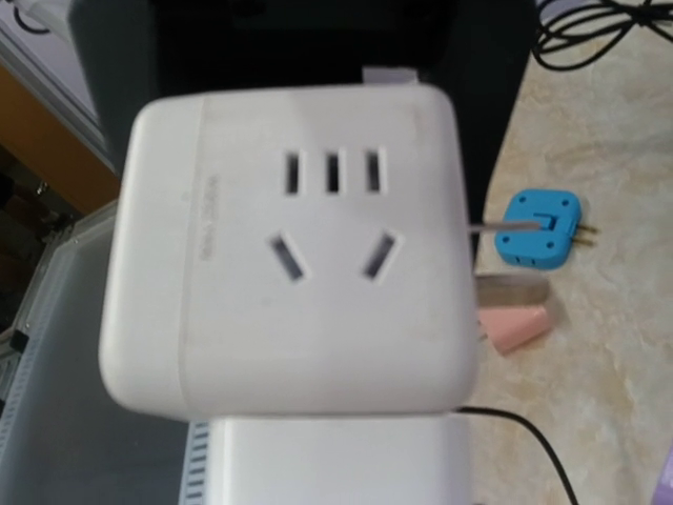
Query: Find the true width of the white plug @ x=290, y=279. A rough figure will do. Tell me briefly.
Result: Edge to edge, the white plug @ x=290, y=279 spans 6 centimeters.
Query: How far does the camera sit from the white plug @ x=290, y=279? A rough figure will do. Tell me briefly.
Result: Measured from the camera, the white plug @ x=290, y=279 is 8 centimeters away.
